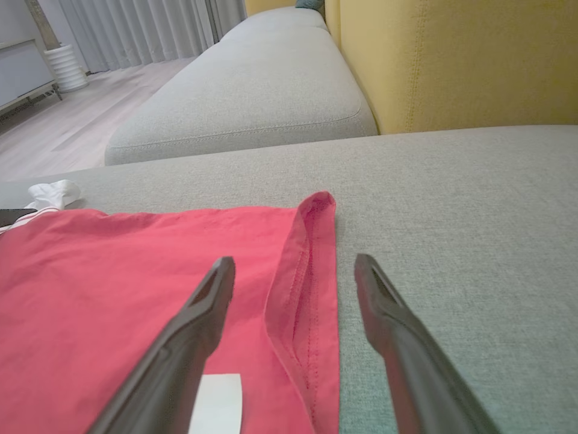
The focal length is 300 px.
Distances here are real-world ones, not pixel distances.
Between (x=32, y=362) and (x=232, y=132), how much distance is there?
472mm

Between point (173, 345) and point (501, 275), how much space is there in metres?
0.198

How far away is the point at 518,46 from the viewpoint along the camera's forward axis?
15.88 inches

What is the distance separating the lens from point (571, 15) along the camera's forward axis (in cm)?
37.7

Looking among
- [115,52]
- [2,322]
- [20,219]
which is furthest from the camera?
[115,52]

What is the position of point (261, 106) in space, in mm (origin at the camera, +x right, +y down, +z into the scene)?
(-54, -214, 593)

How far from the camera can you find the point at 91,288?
0.206 m

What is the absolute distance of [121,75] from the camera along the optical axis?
10.477 feet

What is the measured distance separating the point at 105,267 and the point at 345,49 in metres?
1.112

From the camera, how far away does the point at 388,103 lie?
0.543 meters

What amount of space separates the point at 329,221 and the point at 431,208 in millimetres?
85

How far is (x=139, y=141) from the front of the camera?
589 mm

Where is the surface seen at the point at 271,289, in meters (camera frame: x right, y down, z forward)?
(-0.010, 0.040, 0.163)

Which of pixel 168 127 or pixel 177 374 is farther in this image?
pixel 168 127

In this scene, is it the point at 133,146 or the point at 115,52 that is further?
the point at 115,52

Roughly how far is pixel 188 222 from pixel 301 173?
124mm

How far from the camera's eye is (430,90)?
0.459 m

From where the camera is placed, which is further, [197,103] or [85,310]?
[197,103]

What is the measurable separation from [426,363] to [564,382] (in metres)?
0.133

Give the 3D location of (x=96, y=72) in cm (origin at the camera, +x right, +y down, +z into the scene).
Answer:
(-229.5, -171.5, 359.8)

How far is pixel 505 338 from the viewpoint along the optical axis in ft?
0.498

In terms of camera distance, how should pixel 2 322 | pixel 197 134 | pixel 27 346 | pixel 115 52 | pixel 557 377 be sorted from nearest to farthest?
1. pixel 557 377
2. pixel 27 346
3. pixel 2 322
4. pixel 197 134
5. pixel 115 52

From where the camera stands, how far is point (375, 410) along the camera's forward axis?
0.134 meters
